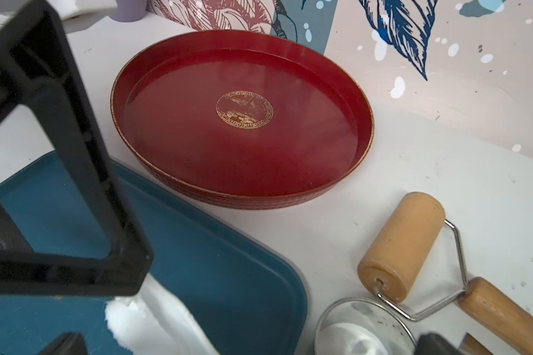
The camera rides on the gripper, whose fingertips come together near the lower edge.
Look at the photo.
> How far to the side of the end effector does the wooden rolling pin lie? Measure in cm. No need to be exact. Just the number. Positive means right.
11
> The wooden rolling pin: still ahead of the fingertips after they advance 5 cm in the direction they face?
Yep.
